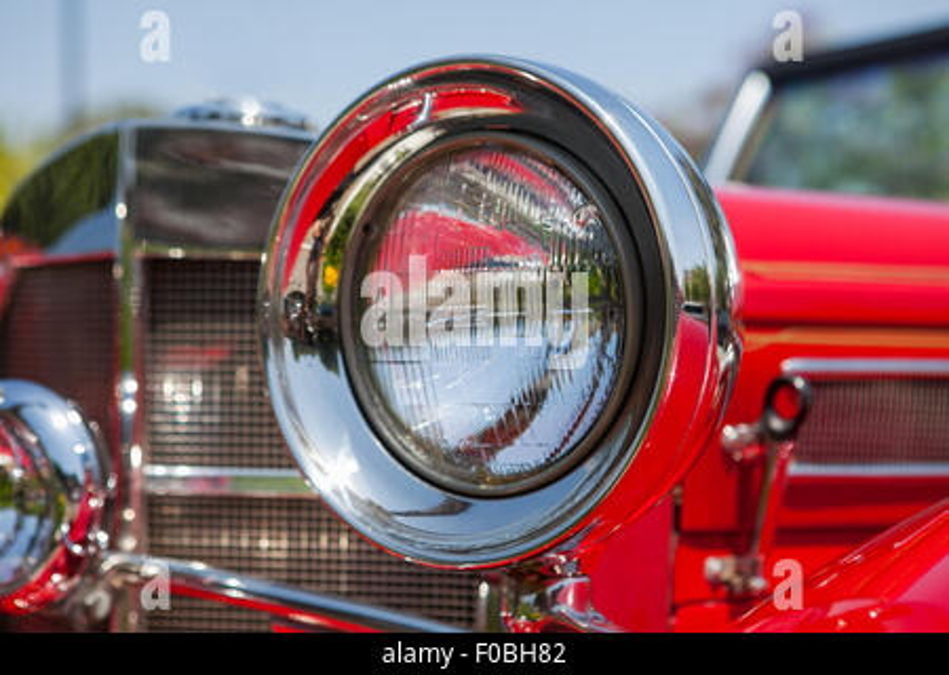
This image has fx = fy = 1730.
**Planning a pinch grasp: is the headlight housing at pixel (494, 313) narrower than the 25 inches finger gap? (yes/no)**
Yes.

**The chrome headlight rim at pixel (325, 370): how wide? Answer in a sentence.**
I'd estimate 11.4 inches.

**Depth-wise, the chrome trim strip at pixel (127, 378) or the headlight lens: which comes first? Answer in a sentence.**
The nearer one is the headlight lens.

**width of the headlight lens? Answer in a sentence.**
I'd estimate 8.0 inches.

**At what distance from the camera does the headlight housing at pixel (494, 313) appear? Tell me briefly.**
Somewhere near 39.1 inches.

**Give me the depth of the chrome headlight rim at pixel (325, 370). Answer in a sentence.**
I'd say 41.8 inches.

